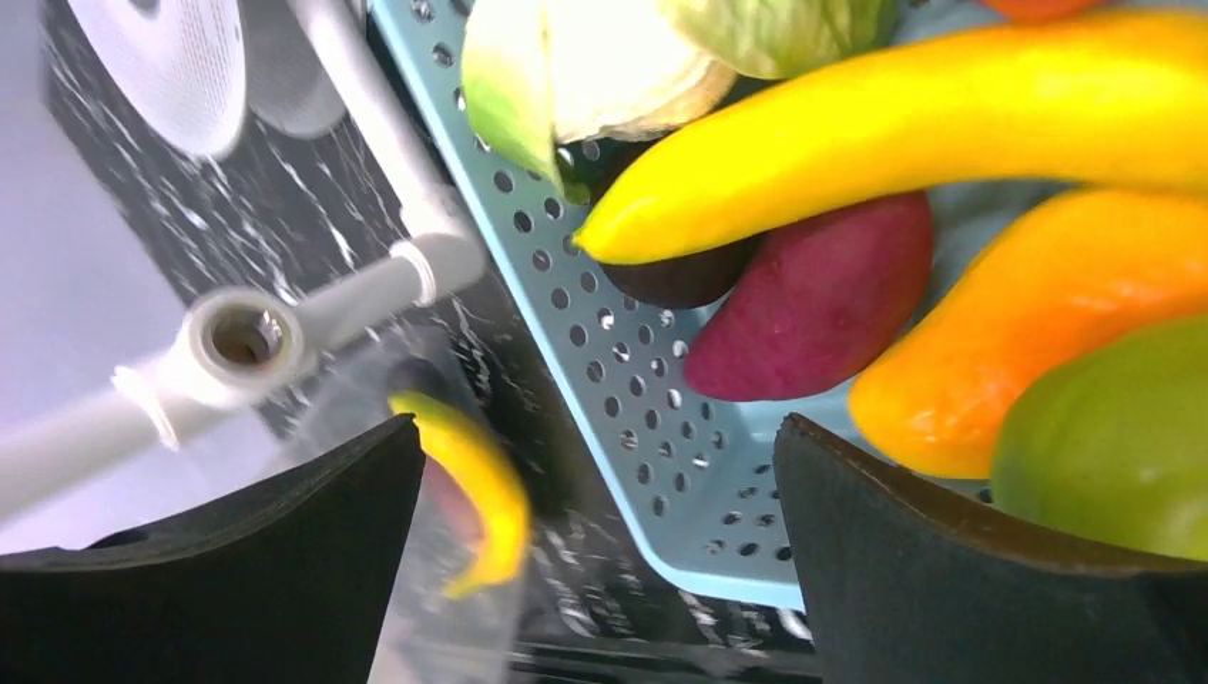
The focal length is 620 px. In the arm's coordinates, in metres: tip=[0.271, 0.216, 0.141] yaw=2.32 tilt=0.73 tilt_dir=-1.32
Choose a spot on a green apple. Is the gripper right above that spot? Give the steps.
Green apple: pixel (1113, 443)
Where the gripper would land: (742, 307)
Offset right in the picture: about 0.093 m
Offset up in the picture: about 0.024 m, ignoring height (the point only appears below the landing spot because of the viewpoint)
Picture right, in the arm's axes = (cos(yaw), sin(yaw)) = (cos(2.32), sin(2.32)) = (-0.681, 0.732)
Picture up, in the arm's axes = (-sin(yaw), cos(yaw)) = (-0.732, -0.681)
Move = offset right * picture right + offset up * picture up = 0.093 * (-0.681, 0.732) + 0.024 * (-0.732, -0.681) = (-0.081, 0.052) m
Target = tip + move = (0.271, 0.216) + (-0.081, 0.052) = (0.190, 0.268) m
Distance to move = sqrt((-0.081)^2 + 0.052^2) = 0.096 m
Lined up (within 0.02 m)? 0.096 >= 0.02, so no
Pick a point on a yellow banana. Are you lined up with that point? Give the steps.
Yellow banana: pixel (883, 120)
Where the gripper would land: (742, 307)
Offset right in the picture: about 0.034 m
Offset up in the picture: about 0.065 m
Picture right, in the arm's axes = (cos(yaw), sin(yaw)) = (cos(2.32), sin(2.32)) = (-0.681, 0.732)
Picture up, in the arm's axes = (-sin(yaw), cos(yaw)) = (-0.732, -0.681)
Move = offset right * picture right + offset up * picture up = 0.034 * (-0.681, 0.732) + 0.065 * (-0.732, -0.681) = (-0.071, -0.019) m
Target = tip + move = (0.271, 0.216) + (-0.071, -0.019) = (0.200, 0.197) m
Distance to move = sqrt((-0.071)^2 + (-0.019)^2) = 0.073 m
Lined up (within 0.02 m)? 0.073 >= 0.02, so no
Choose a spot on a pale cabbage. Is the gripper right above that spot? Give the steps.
Pale cabbage: pixel (599, 64)
Where the gripper would land: (742, 307)
Offset right in the picture: about -0.034 m
Offset up in the picture: about 0.074 m
Picture right, in the arm's axes = (cos(yaw), sin(yaw)) = (cos(2.32), sin(2.32)) = (-0.681, 0.732)
Picture up, in the arm's axes = (-sin(yaw), cos(yaw)) = (-0.732, -0.681)
Move = offset right * picture right + offset up * picture up = -0.034 * (-0.681, 0.732) + 0.074 * (-0.732, -0.681) = (-0.031, -0.075) m
Target = tip + move = (0.271, 0.216) + (-0.031, -0.075) = (0.240, 0.141) m
Distance to move = sqrt((-0.031)^2 + (-0.075)^2) = 0.081 m
Lined up (within 0.02 m)? 0.081 >= 0.02, so no
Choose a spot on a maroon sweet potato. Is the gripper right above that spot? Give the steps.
Maroon sweet potato: pixel (818, 305)
Where the gripper would land: (742, 307)
Offset right in the picture: about 0.024 m
Offset up in the picture: about 0.009 m
Picture right, in the arm's axes = (cos(yaw), sin(yaw)) = (cos(2.32), sin(2.32)) = (-0.681, 0.732)
Picture up, in the arm's axes = (-sin(yaw), cos(yaw)) = (-0.732, -0.681)
Move = offset right * picture right + offset up * picture up = 0.024 * (-0.681, 0.732) + 0.009 * (-0.732, -0.681) = (-0.023, 0.011) m
Target = tip + move = (0.271, 0.216) + (-0.023, 0.011) = (0.248, 0.227) m
Distance to move = sqrt((-0.023)^2 + 0.011^2) = 0.025 m
Lined up (within 0.02 m)? 0.025 >= 0.02, so no
